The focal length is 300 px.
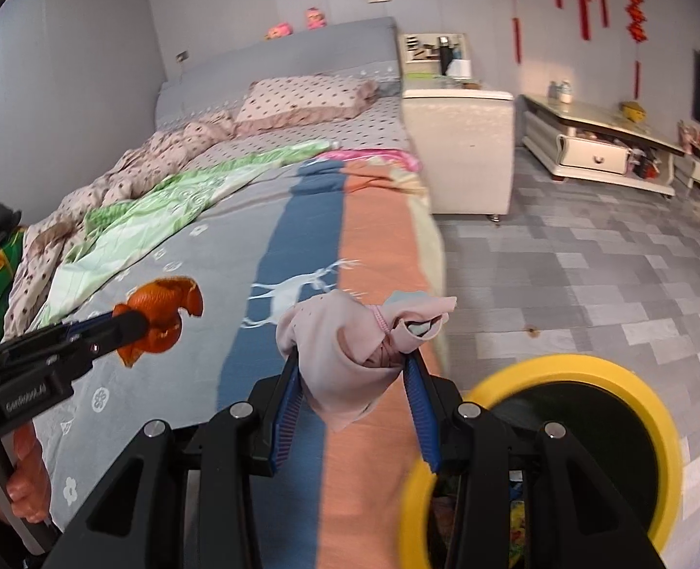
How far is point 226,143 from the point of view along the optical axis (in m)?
1.431

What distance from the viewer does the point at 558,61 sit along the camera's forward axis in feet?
4.396

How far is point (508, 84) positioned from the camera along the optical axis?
5.317 feet

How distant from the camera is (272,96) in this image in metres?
1.429

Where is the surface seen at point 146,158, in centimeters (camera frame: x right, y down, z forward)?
(-124.3, -75.7, 138.7)

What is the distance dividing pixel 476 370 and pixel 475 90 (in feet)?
3.358

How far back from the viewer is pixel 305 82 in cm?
142.9

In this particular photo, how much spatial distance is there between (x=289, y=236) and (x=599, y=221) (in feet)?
5.225

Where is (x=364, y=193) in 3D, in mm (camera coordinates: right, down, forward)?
(26, -168, 536)

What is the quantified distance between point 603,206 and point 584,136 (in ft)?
1.500

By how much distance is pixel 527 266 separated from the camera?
1032 millimetres

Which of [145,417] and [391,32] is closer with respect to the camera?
[145,417]

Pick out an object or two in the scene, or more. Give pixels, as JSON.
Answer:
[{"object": "yellow bin", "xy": [605, 432]}]

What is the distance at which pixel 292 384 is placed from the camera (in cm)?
9.5

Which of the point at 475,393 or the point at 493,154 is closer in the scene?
the point at 475,393

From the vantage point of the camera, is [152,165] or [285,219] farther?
[152,165]

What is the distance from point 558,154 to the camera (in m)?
1.361

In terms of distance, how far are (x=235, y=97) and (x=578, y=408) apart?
2.278 m
